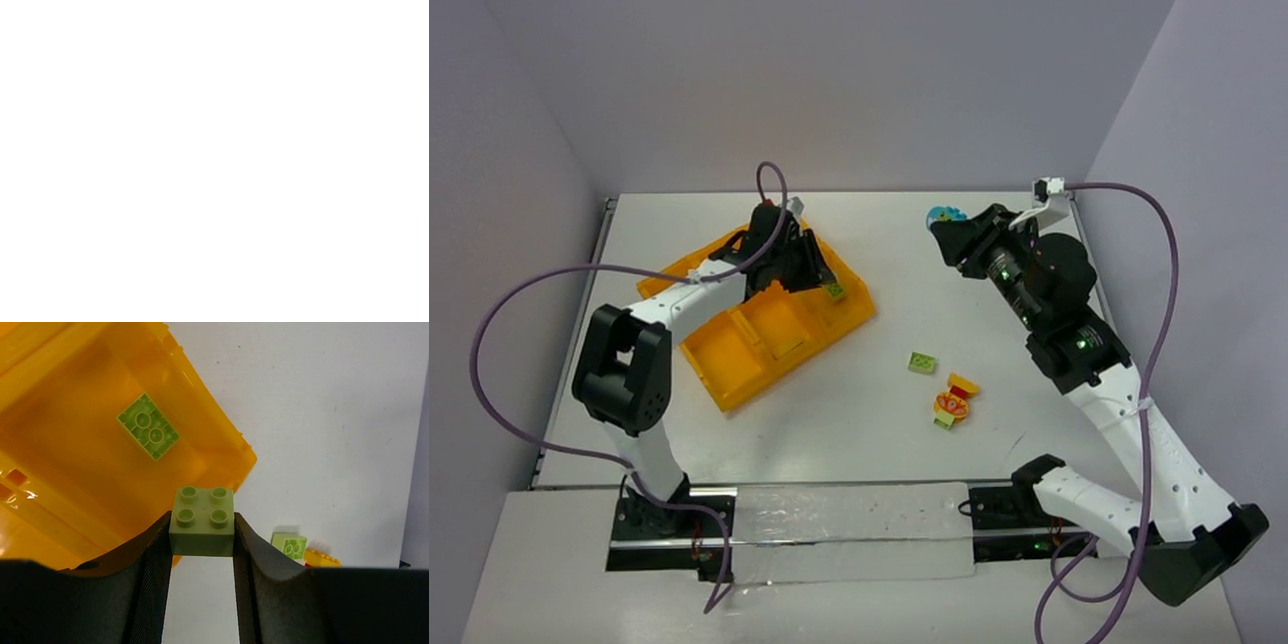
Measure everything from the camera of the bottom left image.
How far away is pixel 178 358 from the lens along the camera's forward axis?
15.8 cm

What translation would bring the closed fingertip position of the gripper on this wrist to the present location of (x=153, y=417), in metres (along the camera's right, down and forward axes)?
(-0.043, -0.072, 0.063)

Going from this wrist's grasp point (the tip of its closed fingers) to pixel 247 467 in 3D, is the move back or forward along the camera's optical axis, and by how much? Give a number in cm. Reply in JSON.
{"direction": "forward", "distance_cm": 6.2}

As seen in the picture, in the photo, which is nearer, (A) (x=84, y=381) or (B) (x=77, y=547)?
(B) (x=77, y=547)

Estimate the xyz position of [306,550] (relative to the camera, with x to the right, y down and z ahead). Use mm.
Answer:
(141, 99, 395)

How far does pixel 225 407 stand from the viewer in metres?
0.271

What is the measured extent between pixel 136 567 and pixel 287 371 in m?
0.299

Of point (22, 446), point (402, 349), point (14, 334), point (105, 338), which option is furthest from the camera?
point (402, 349)

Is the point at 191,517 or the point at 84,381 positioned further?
the point at 84,381

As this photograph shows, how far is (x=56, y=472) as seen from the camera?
192 mm

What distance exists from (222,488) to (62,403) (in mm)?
137

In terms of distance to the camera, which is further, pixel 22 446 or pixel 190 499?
pixel 22 446

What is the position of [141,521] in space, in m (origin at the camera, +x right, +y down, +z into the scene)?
(-0.066, 0.034, 0.243)

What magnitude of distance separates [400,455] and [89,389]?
1.830ft

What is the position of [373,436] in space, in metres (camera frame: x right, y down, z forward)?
(0.272, -0.082, 0.441)

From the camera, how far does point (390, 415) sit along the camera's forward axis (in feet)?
1.506

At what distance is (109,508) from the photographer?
223 millimetres

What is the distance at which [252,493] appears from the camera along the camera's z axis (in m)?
0.316

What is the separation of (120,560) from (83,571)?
1.6cm

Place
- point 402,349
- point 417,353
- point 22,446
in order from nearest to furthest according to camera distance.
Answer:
1. point 22,446
2. point 402,349
3. point 417,353

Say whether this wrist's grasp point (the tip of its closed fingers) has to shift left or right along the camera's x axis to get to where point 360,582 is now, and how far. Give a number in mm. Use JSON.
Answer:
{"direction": "right", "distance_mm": 24}

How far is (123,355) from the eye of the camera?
188 mm

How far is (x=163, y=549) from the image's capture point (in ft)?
0.362

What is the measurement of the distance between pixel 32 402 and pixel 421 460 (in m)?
0.707

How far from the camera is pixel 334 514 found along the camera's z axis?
0.423 metres

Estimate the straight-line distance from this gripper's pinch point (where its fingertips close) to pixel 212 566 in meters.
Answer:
0.176

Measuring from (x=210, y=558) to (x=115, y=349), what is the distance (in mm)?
226
